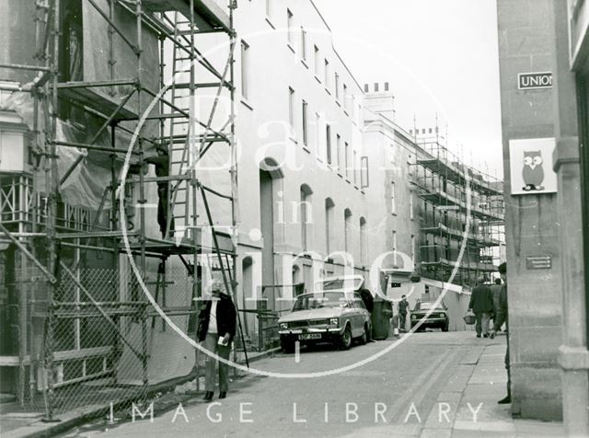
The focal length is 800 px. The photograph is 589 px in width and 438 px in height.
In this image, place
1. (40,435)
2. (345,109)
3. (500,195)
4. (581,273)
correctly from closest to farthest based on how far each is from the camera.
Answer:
1. (581,273)
2. (40,435)
3. (345,109)
4. (500,195)

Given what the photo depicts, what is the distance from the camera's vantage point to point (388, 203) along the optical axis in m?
48.1

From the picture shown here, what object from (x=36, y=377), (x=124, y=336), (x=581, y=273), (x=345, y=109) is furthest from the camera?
(x=345, y=109)

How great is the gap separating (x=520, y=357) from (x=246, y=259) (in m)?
14.5

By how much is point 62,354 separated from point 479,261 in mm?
55807

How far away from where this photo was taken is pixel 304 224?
30.0m

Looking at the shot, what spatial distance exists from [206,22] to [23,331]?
25.8ft

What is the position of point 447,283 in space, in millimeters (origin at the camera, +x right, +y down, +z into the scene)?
(10605, 4490, 55250)

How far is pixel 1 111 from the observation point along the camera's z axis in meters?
11.0

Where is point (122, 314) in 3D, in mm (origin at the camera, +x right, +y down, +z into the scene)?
(-2377, 1319, 11055)

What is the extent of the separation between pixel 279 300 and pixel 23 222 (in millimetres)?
14988

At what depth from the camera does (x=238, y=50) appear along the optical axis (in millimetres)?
22500

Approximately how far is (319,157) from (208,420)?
2300 cm

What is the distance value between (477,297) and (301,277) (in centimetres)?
785

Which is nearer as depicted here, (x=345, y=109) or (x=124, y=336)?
(x=124, y=336)

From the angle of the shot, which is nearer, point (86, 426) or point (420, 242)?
point (86, 426)

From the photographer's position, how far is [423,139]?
60719 mm

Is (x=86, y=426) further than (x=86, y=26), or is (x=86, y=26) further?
(x=86, y=26)

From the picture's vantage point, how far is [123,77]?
44.1 feet

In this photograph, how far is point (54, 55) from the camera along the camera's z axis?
36.1 ft

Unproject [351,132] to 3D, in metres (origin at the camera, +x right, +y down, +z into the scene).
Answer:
(2.90, -4.41, 40.94)

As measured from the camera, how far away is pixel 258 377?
1463 centimetres

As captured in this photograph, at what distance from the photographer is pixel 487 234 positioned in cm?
6912
